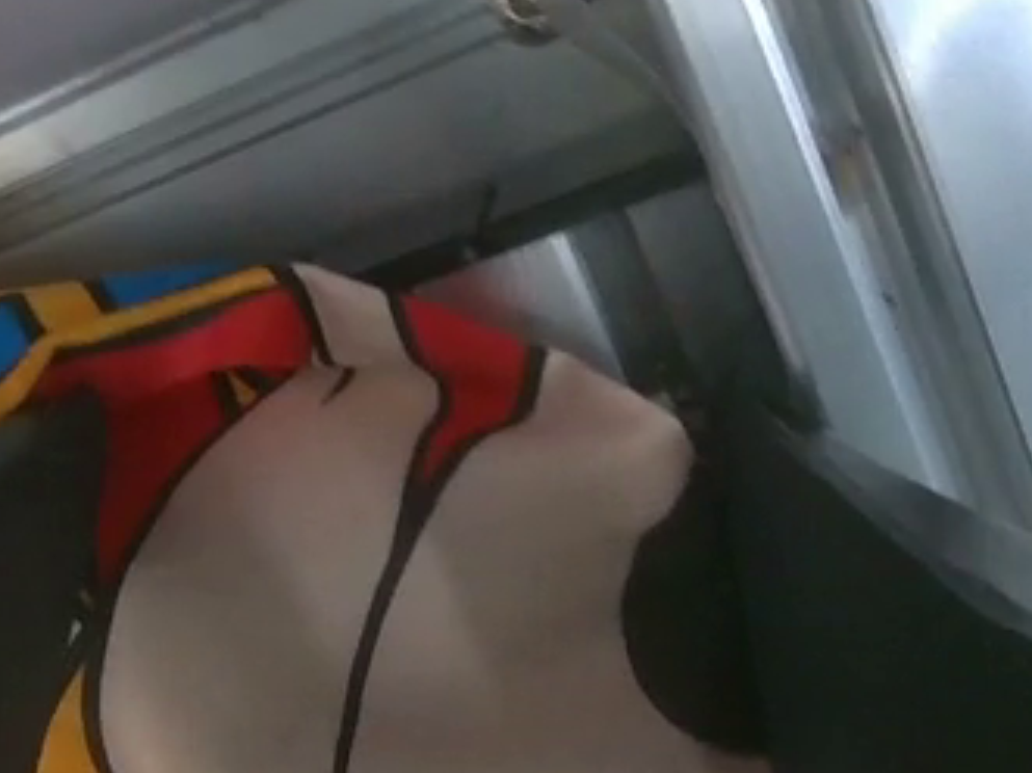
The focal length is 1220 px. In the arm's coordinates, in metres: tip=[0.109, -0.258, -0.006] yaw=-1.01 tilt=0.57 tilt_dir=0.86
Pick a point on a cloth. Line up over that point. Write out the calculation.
Cloth: pixel (403, 677)
Where the gripper would land: (391, 363)
Offset right in the image ≈ 0.009 m
Offset up in the image ≈ -0.016 m
Image right, in the arm's axes = (cos(yaw), sin(yaw)) = (cos(-1.01), sin(-1.01)) = (0.532, -0.847)
Image up, in the arm's axes = (-sin(yaw), cos(yaw)) = (0.847, 0.532)
Move = offset right × image right + offset up × image up = 0.009 × (0.532, -0.847) + (-0.016) × (0.847, 0.532) = (-0.009, -0.016) m
Goal = tip + move = (0.109, -0.258) + (-0.009, -0.016) = (0.100, -0.274) m
Distance to move = √((-0.009)² + (-0.016)²) = 0.018 m
Lined up to begin with (within 0.02 m)? 0.018 < 0.02, so yes
